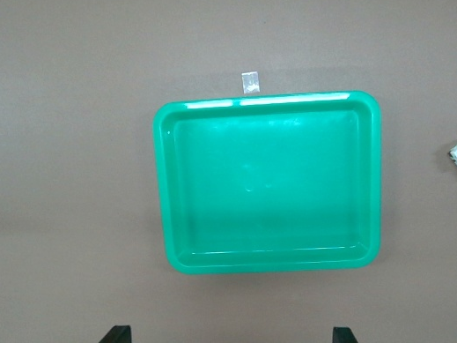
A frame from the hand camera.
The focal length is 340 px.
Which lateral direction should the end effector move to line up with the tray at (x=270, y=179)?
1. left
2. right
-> 2
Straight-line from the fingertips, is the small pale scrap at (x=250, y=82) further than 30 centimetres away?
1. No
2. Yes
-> 2
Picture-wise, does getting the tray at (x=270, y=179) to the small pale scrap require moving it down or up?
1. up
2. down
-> 1
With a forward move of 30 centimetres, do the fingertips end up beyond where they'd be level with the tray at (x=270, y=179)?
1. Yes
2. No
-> 2
